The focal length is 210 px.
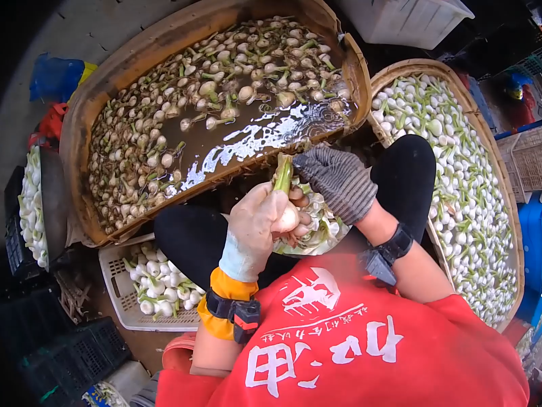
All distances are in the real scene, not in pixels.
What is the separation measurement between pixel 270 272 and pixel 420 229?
379mm

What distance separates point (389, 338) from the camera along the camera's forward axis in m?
0.153

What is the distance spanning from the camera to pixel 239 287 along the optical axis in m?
0.256

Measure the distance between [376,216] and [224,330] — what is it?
262 mm

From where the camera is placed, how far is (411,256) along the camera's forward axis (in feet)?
0.778

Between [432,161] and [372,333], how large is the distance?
0.380 m

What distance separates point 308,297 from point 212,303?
135 millimetres

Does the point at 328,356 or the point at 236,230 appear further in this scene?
the point at 236,230

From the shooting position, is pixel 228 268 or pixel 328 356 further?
pixel 228 268

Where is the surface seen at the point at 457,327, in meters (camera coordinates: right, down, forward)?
(0.209, 0.141, 0.132)

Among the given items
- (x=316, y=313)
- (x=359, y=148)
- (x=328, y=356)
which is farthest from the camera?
(x=359, y=148)

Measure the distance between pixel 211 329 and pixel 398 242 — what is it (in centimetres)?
28.6

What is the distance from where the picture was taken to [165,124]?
2.124 feet

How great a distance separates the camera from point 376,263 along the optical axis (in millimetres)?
225

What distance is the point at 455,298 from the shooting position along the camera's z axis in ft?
0.644

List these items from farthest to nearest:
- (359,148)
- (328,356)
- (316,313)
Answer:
1. (359,148)
2. (316,313)
3. (328,356)

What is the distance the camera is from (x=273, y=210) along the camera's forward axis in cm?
24.6

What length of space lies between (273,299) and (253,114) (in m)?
0.546

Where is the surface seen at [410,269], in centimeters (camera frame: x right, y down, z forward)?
(19.3, 9.1, 23.4)

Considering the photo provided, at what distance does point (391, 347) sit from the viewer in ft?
0.472

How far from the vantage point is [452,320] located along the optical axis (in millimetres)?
145

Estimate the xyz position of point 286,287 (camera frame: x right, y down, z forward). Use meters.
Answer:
(0.022, 0.127, 0.297)
